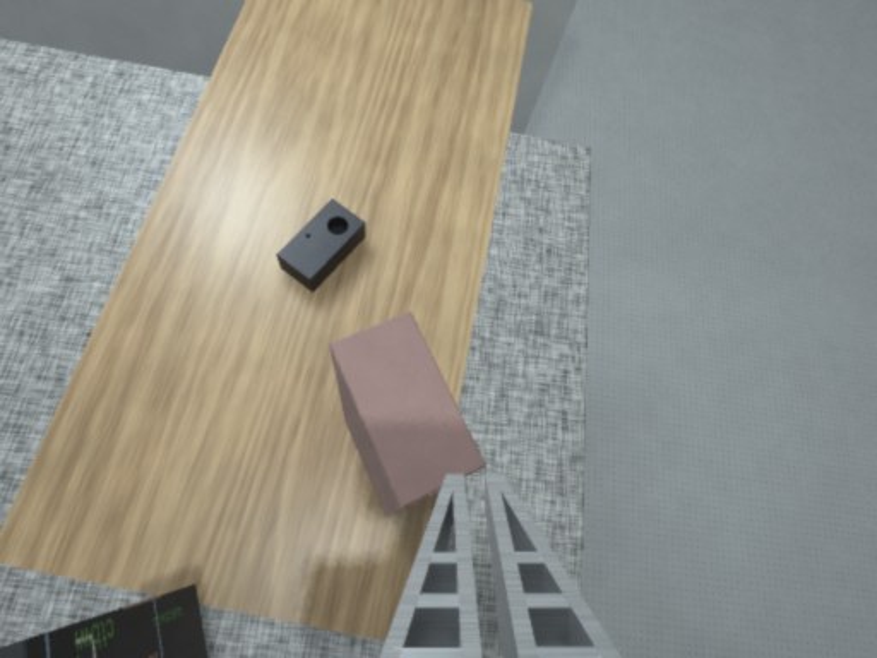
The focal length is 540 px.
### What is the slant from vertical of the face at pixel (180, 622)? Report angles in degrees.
About 0°.

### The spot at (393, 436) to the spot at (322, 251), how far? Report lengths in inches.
About 10.1 in.

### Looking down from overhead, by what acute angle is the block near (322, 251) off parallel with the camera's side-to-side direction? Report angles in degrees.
About 54°.

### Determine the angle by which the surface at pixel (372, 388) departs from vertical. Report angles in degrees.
About 90°.

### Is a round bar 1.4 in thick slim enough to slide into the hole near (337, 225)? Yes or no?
No.

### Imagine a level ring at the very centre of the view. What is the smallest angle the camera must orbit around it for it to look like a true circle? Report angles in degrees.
About 21°.

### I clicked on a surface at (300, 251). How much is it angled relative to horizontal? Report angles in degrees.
About 0°.

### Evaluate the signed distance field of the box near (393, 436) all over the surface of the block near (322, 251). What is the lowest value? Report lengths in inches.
About 4.5 in.

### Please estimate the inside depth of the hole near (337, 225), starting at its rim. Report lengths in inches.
About 0.7 in.

